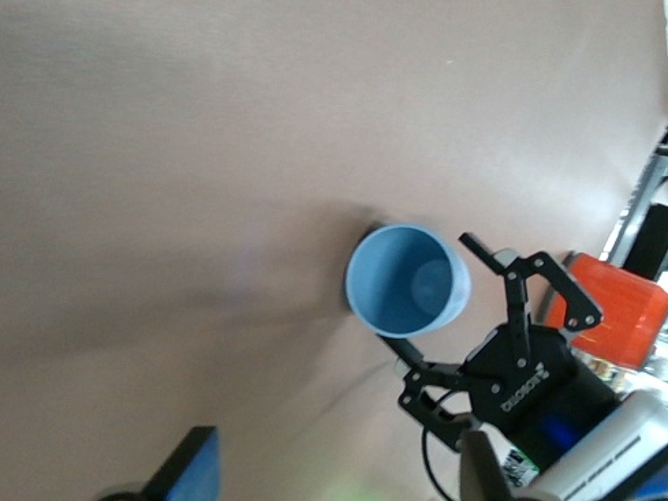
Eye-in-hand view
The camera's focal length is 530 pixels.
Nearer to camera: the point at [421, 309], or the point at [67, 2]?
Answer:
the point at [67, 2]
What distance is there between the point at [588, 43] and the point at [250, 497]? Roughly is fine.
Answer:
60 cm
Do you think the point at [366, 243] or the point at [186, 88] is closer to the camera?
Answer:
the point at [186, 88]
